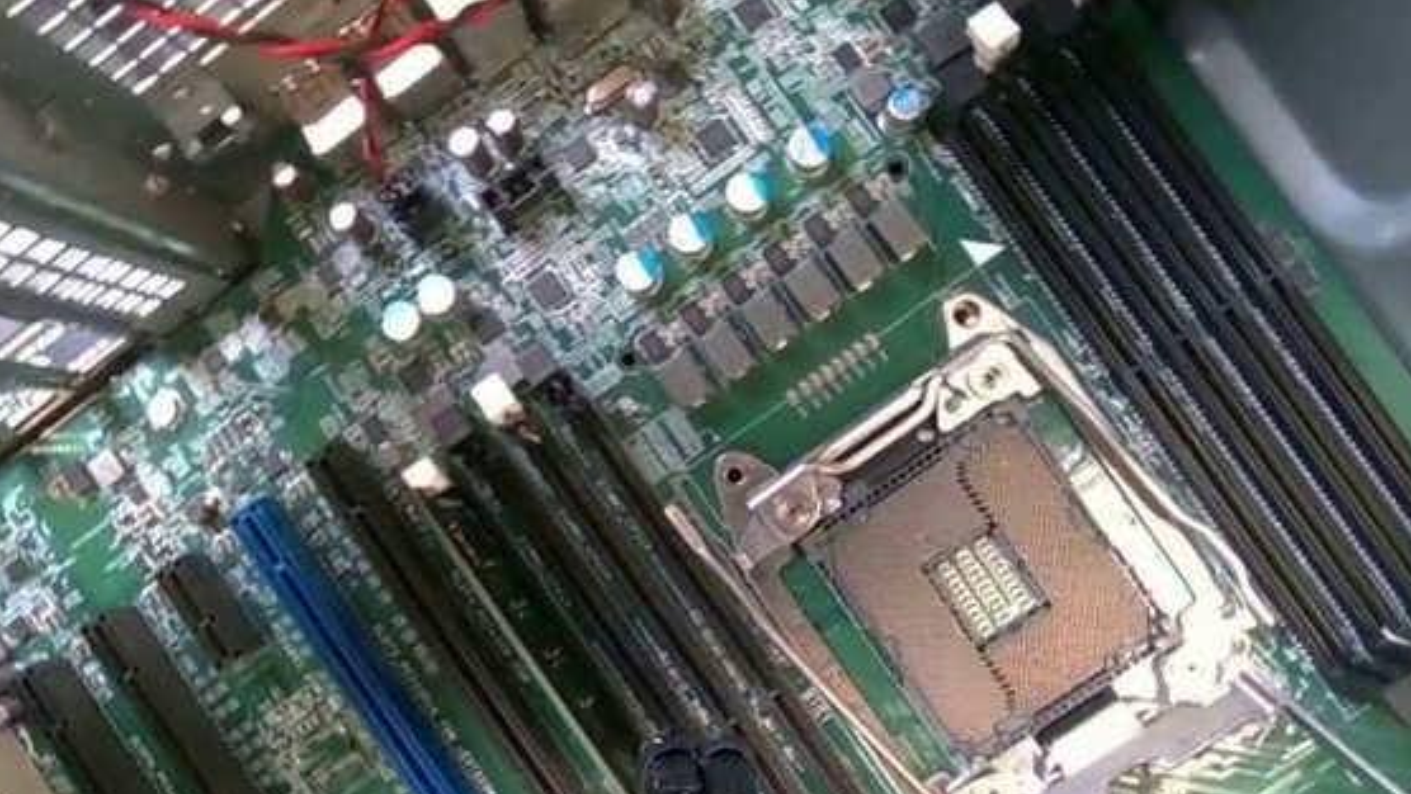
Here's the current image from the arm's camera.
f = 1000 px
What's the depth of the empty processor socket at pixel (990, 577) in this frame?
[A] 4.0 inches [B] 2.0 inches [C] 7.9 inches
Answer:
[C] 7.9 inches
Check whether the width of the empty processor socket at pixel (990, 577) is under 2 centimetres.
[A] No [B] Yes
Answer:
[A] No
